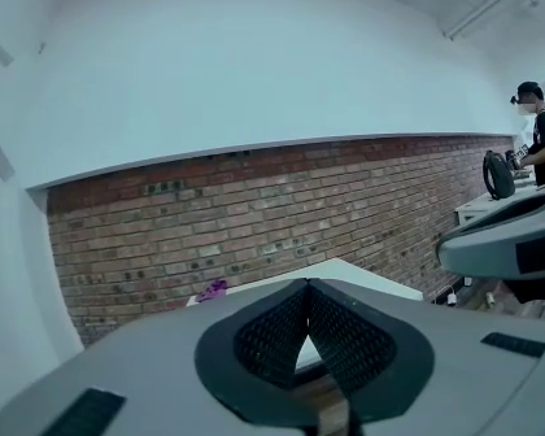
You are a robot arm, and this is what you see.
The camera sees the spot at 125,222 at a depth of 91.1 cm.
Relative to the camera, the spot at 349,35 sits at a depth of 95.0 cm.
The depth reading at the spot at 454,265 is 7.9 cm.
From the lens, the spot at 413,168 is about 122.7 cm away.
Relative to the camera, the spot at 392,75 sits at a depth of 102.0 cm.
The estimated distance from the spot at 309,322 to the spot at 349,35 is 165.9 cm.
